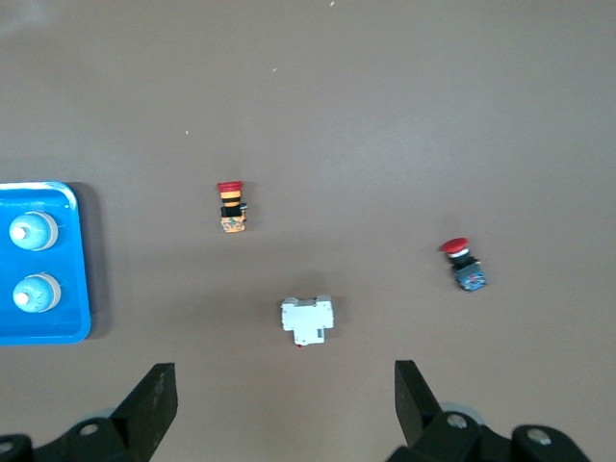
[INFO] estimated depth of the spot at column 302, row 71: 56.5 cm.
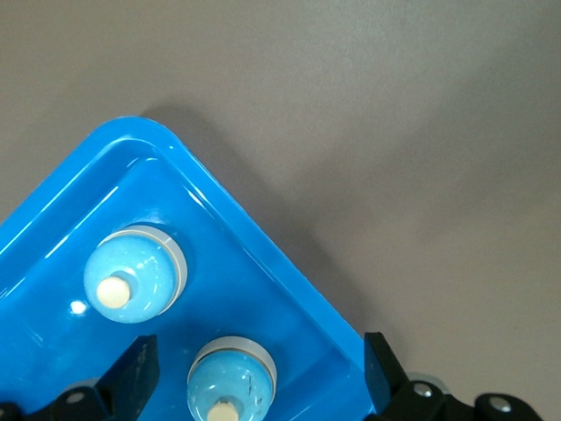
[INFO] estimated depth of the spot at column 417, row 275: 25.0 cm.
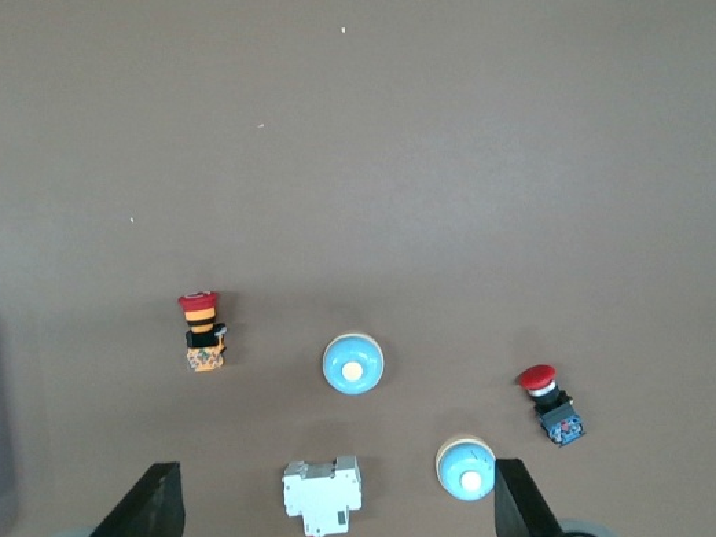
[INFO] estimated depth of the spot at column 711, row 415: 55.4 cm.
